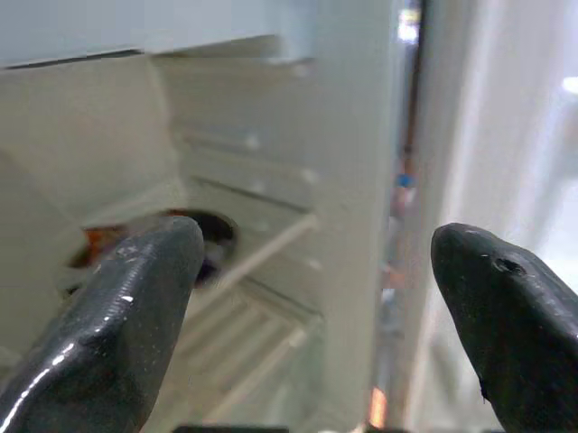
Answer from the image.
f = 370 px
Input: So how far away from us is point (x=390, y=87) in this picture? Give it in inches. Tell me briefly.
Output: About 12.3 inches.
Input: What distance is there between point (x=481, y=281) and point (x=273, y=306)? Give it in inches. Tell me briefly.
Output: Approximately 18.8 inches.
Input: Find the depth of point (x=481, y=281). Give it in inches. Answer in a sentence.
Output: The camera is 3.0 inches from point (x=481, y=281).
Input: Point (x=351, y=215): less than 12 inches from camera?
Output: no
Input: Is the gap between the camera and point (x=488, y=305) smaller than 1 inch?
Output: no
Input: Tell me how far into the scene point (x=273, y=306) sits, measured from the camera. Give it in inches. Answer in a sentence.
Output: I'd estimate 21.0 inches.
